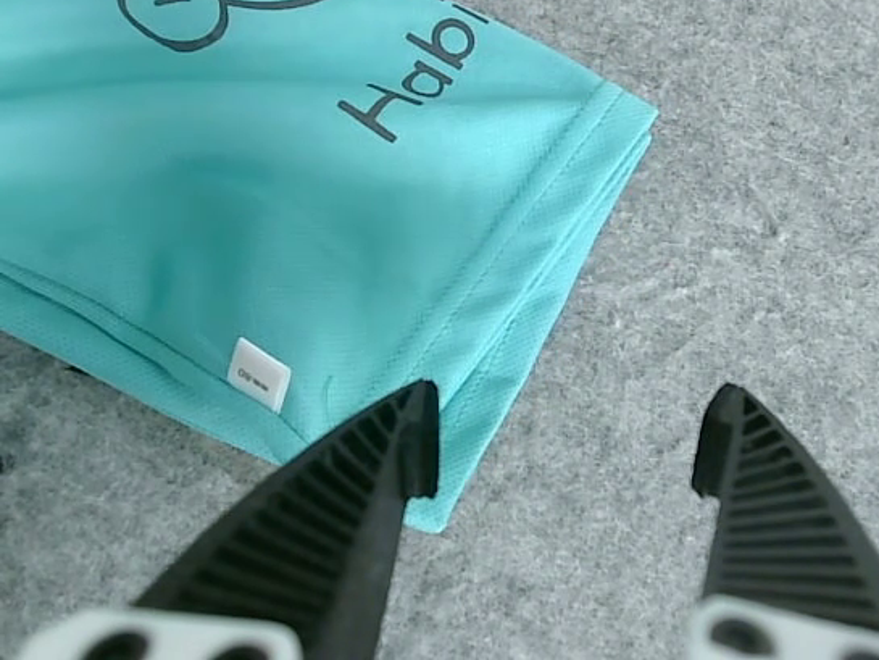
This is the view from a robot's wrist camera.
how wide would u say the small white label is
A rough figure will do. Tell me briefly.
About 1 cm.
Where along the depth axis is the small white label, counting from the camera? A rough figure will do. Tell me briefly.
19 cm.
